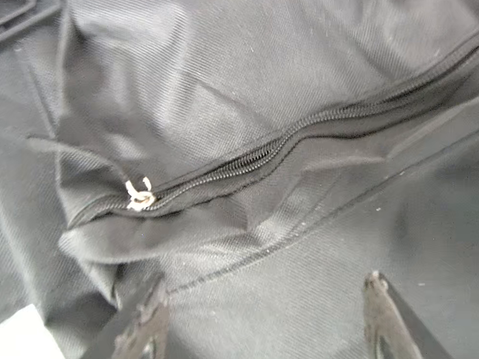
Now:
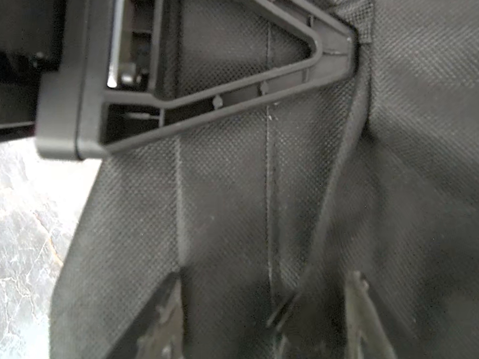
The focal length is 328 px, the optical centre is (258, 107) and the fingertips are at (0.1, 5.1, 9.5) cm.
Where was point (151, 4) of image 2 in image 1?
out of view
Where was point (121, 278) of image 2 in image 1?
out of view
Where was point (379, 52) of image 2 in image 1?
out of view
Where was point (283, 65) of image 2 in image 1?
[8, 14]
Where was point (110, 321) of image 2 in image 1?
out of view
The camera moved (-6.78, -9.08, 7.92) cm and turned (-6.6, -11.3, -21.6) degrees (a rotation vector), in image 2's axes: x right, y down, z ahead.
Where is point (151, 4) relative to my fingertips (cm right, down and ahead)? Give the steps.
In image 1: out of view, so can't triangulate
Depth: about 9.4 cm
Right of the camera: about -3.1 cm
Down from the camera: about -2.8 cm
From the fingertips = (right, down, depth) - fingertips = (-3.1, -2.8, 9.4) - (0.1, 5.1, 9.5) = (-3.2, -7.9, -0.1) cm
Between the fingers? no
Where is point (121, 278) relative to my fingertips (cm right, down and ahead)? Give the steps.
In image 1: out of view, so can't triangulate
Depth: about 10.1 cm
Right of the camera: about -4.2 cm
Down from the camera: about 4.9 cm
From the fingertips = (right, down, depth) - fingertips = (-4.2, 4.9, 10.1) - (0.1, 5.1, 9.5) = (-4.3, -0.2, 0.6) cm
Between the fingers? maybe
